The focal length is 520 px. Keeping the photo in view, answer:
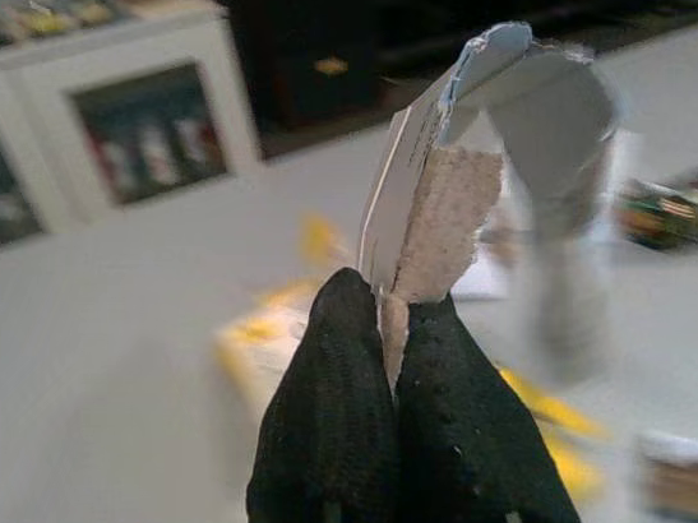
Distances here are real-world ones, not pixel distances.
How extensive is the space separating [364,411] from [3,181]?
1040mm

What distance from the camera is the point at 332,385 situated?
0.066m

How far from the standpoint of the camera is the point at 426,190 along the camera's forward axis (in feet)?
0.253

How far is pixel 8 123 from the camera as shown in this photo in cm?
83.3

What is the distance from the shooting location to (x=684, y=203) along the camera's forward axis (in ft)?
1.118

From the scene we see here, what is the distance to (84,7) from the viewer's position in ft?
3.343

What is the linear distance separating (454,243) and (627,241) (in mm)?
336

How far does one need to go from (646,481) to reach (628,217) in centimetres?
19.2

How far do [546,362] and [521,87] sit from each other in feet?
0.763

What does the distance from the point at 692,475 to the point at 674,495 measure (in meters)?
0.011

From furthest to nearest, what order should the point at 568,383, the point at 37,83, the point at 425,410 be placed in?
the point at 37,83, the point at 568,383, the point at 425,410

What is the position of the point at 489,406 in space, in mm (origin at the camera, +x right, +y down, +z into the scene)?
(17, 18, 65)

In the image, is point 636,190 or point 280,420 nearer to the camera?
point 280,420

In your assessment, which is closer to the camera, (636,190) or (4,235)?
(636,190)

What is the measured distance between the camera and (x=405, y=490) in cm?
6.3

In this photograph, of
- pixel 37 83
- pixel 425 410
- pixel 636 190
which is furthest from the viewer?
pixel 37 83

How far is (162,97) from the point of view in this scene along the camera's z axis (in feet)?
3.106

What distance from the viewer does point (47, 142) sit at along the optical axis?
865 mm

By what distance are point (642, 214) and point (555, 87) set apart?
0.994 ft

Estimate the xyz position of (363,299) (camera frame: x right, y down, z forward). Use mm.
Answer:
(2, 6, 82)

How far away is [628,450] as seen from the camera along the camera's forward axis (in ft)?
0.750

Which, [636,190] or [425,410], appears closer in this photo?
[425,410]

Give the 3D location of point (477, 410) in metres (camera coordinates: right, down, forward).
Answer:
(0.016, 0.018, 0.064)
